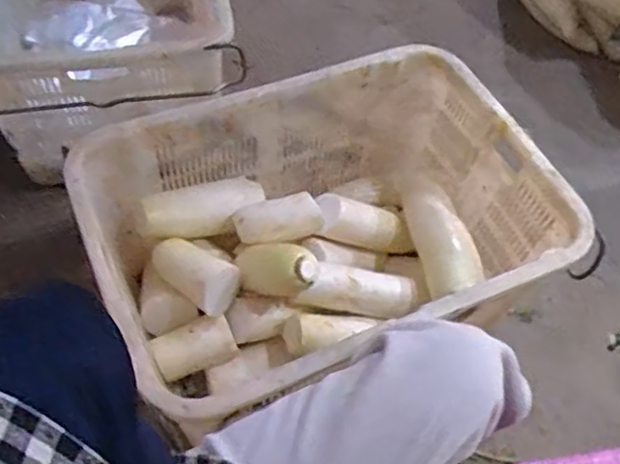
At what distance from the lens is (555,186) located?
0.91m

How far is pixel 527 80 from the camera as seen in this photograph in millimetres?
1542

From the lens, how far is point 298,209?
1018mm

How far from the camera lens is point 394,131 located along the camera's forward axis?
3.839 feet

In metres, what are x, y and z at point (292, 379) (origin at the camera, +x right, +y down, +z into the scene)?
(-0.021, 0.173, 0.718)

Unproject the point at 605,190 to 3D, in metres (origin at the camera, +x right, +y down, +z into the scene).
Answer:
(0.652, -0.093, 1.356)

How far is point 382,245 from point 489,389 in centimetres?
54.3

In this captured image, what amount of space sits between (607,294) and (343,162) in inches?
23.66

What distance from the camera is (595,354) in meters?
1.15

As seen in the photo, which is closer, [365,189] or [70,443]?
[70,443]

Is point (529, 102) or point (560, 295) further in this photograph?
point (529, 102)

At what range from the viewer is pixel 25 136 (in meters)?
1.17

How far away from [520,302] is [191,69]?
74.4 cm

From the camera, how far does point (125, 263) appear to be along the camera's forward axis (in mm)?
1085

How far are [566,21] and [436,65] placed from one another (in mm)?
682

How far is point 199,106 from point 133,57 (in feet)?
0.47

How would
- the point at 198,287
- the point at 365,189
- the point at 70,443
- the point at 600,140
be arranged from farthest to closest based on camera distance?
the point at 600,140, the point at 365,189, the point at 198,287, the point at 70,443

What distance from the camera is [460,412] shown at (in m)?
0.58

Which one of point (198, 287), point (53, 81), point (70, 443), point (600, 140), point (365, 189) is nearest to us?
point (70, 443)

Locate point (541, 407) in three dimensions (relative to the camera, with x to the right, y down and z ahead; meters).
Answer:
(0.404, 0.307, 1.073)

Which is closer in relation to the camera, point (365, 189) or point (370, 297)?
point (370, 297)

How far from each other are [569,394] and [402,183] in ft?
1.61

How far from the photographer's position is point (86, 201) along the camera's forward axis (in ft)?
2.98
